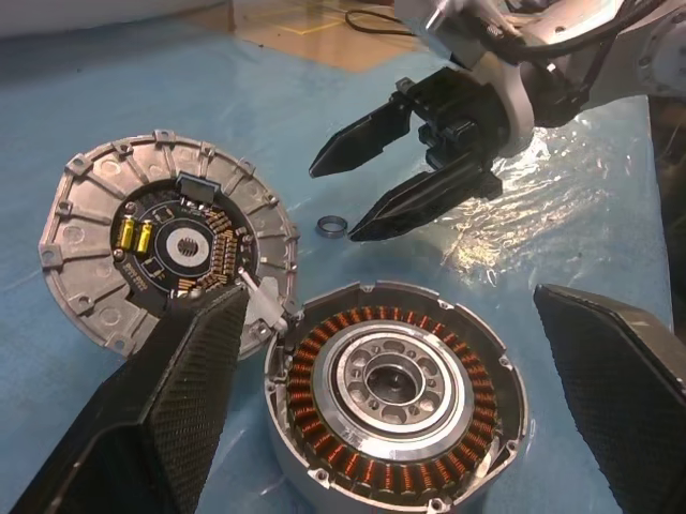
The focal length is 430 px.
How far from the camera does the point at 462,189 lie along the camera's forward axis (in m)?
0.22

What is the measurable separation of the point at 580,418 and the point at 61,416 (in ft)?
0.59

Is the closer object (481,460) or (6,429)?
(481,460)

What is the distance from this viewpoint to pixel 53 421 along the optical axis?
162 mm

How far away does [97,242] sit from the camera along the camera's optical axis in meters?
0.12

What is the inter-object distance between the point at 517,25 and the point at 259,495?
0.24 meters

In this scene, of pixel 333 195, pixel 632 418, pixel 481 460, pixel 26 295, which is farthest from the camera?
pixel 333 195

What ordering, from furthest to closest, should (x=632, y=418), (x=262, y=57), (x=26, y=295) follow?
(x=262, y=57) → (x=26, y=295) → (x=632, y=418)

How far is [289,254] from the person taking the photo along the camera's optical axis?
0.508 ft

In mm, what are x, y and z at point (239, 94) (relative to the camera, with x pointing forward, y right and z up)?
(442, -112, 180)

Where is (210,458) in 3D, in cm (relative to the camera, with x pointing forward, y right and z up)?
(8.0, -2.6, -3.7)

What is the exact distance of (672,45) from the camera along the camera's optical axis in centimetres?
21.6

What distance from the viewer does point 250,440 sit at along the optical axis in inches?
6.39

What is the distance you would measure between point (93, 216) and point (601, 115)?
547 millimetres

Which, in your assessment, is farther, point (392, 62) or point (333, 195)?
point (392, 62)

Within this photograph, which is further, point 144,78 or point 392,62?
point 392,62

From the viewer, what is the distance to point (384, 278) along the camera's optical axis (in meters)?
0.24

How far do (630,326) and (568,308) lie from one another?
1.9cm

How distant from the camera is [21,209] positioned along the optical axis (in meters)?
0.27

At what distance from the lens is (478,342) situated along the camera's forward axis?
15.6cm

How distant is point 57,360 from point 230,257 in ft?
0.35

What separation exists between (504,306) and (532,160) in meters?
0.20

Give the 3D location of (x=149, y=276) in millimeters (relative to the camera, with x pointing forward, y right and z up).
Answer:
(126, -59, -4)
